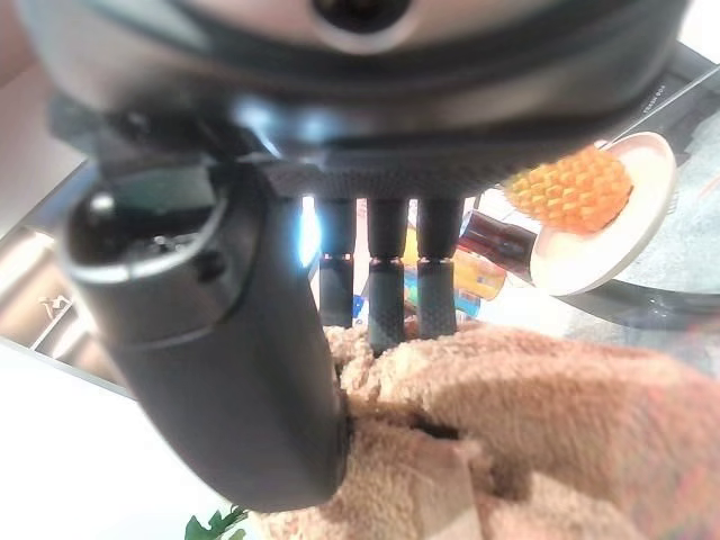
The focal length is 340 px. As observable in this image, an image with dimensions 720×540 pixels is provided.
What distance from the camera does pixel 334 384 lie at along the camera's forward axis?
0.268ft

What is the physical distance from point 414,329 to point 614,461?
0.213ft

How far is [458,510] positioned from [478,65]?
0.285ft

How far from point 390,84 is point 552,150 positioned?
0.030 meters

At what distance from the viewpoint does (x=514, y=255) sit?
1.580ft

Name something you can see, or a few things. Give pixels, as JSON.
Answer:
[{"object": "white plate", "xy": [647, 197]}]

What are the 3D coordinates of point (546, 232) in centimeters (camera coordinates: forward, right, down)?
(44.0, 23.9, -6.4)

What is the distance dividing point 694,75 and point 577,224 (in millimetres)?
558

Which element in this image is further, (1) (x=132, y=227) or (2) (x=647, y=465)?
(2) (x=647, y=465)

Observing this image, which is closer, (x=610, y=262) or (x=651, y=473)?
(x=651, y=473)

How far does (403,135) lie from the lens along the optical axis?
51 millimetres

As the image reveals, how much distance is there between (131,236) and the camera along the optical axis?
50 mm

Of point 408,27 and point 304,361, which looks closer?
point 408,27

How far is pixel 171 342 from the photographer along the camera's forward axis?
0.052 metres

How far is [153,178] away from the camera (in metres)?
0.049

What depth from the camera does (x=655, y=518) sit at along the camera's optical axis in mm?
71

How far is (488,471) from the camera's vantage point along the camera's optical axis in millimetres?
81

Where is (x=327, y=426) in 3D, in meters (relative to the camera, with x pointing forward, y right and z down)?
(0.077, -0.008, 0.033)
